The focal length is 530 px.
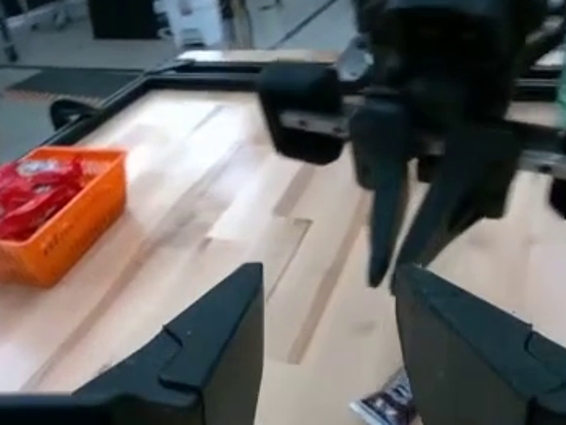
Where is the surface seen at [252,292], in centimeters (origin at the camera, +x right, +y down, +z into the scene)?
(-0.5, 1.4, 9.0)

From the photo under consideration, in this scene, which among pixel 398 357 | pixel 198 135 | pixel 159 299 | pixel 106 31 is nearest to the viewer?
pixel 398 357

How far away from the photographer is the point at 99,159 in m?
0.520

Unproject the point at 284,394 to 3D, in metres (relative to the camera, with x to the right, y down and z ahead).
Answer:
(0.001, 0.112, 0.326)

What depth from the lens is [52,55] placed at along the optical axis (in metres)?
4.570

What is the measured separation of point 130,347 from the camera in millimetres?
374

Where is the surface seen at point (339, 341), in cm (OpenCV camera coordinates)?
(3.8, 8.7, 35.7)

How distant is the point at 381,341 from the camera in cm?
35.2

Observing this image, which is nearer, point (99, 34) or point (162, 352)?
point (162, 352)

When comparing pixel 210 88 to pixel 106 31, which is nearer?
pixel 210 88

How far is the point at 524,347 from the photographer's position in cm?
7.0

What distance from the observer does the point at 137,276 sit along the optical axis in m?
0.439

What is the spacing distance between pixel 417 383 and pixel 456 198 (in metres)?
0.144

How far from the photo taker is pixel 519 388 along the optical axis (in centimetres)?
6.1

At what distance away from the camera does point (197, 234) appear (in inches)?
18.93

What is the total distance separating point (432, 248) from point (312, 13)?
13.995ft

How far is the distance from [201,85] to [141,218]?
34.0 centimetres

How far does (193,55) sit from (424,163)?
0.702 m

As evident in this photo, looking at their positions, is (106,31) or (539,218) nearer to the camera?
(539,218)

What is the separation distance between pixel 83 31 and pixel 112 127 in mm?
5021

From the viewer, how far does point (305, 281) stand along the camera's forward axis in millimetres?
410

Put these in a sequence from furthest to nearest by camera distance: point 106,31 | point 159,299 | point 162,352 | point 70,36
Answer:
point 70,36 → point 106,31 → point 159,299 → point 162,352

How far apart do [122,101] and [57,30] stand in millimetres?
5161
